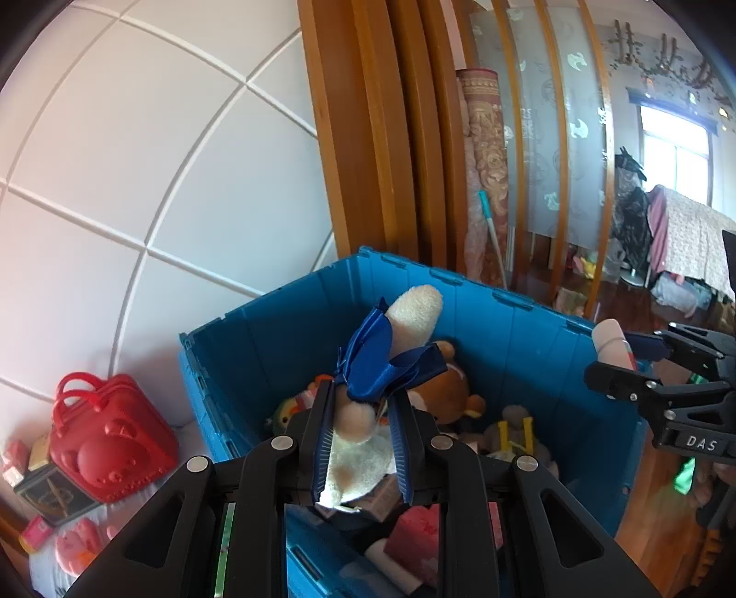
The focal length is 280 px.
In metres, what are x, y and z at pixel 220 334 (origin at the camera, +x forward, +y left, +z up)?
(0.446, 0.247, -0.034)

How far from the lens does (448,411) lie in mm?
431

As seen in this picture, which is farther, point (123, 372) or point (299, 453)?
point (123, 372)

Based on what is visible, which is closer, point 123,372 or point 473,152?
point 123,372

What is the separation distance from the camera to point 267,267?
0.665 m

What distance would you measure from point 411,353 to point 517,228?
1.368 metres

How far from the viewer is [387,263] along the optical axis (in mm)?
535

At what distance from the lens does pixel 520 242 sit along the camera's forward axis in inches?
47.52

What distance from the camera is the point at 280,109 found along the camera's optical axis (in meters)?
0.526

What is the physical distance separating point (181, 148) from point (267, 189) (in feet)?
0.766

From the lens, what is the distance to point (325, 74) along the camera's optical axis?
0.447 meters

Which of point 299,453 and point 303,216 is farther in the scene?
point 303,216

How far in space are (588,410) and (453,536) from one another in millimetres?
406

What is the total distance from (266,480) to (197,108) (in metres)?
0.672

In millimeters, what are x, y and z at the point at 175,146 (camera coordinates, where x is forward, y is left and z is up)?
(410, 387, 344)

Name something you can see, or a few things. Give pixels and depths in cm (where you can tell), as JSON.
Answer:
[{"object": "brown bear plush", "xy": [442, 391], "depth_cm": 43.0}, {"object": "blue ribbon", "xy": [371, 362], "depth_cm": 9.5}, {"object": "blue crate", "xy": [258, 331], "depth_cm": 49.2}, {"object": "red bear bag", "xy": [106, 437]}]

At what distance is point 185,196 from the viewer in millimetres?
471

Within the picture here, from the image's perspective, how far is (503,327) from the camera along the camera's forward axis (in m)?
0.383
